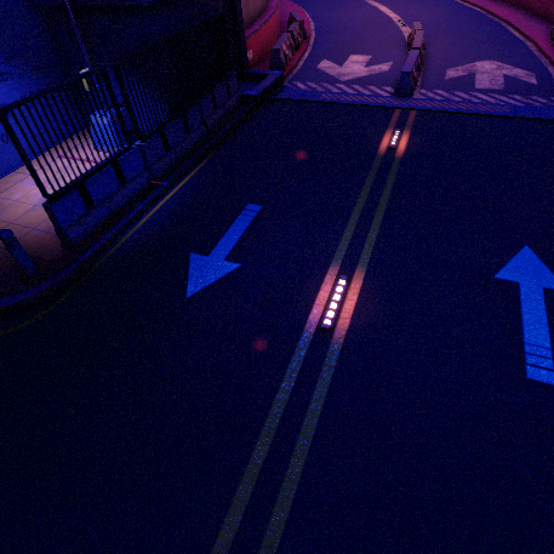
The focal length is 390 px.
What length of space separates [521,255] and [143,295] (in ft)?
23.0

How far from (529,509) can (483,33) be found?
66.4ft

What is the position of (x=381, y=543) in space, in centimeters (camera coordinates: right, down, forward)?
(111, 279, 443)

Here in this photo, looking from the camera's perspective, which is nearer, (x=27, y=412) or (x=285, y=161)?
(x=27, y=412)

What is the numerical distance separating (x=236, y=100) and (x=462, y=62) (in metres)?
9.41

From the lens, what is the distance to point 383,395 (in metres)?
5.51

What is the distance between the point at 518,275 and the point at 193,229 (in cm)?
636

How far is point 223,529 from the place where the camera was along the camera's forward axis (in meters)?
4.65

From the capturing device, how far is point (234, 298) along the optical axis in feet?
22.8

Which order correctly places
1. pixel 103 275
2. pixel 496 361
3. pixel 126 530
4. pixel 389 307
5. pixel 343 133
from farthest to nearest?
pixel 343 133
pixel 103 275
pixel 389 307
pixel 496 361
pixel 126 530

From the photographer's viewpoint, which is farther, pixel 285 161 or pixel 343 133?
pixel 343 133

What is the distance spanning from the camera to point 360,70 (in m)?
14.7

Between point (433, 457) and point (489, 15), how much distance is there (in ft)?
78.4

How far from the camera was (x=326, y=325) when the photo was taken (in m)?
6.29

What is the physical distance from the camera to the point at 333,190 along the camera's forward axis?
29.6 feet

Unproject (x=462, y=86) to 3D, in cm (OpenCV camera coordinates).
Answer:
(651, -671, 1283)

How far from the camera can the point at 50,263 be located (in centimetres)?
772

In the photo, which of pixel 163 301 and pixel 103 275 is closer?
pixel 163 301

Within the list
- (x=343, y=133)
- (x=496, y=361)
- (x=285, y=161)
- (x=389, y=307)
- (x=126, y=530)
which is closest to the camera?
(x=126, y=530)

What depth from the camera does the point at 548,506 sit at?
4508mm

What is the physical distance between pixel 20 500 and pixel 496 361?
21.2 feet

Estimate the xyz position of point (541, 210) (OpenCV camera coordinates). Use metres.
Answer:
(5.55, -1.43, 7.92)

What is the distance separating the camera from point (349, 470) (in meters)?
4.92
